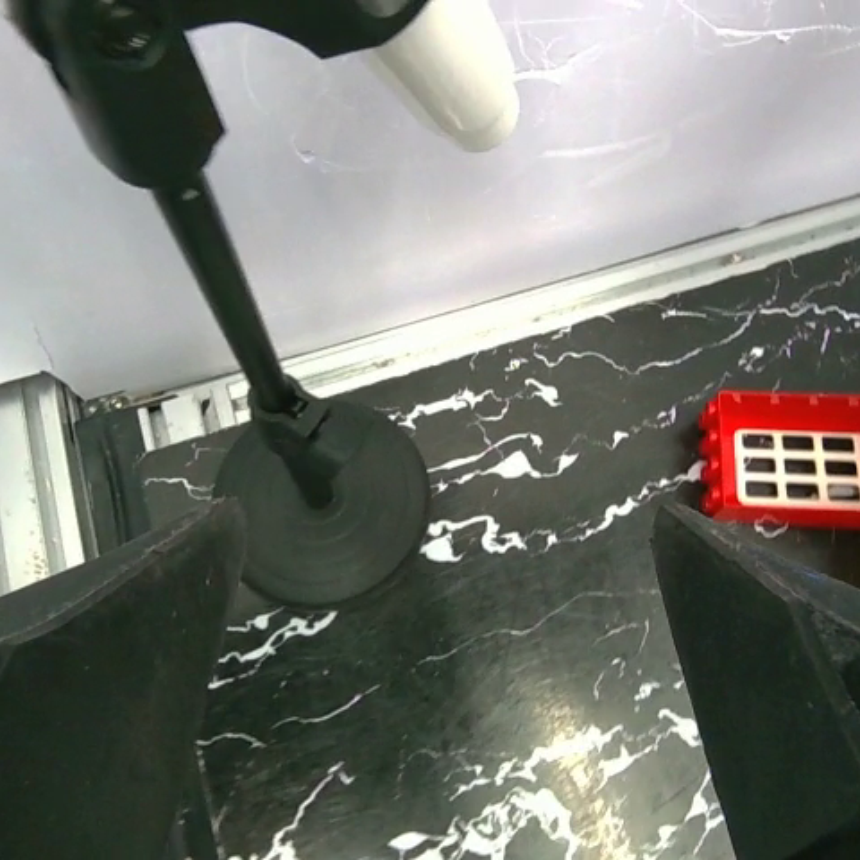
[request] Is the robot's tool lined up with the white microphone @ (452, 58), allowing 2.8 cm of error?
[reply] Nope
[request] Tell me the along-axis distance from the gripper's tips to the white microphone @ (452, 58). Reply in plain English.
[reply] The fingertips would draw level with the white microphone @ (452, 58) after a forward move of 9 cm.
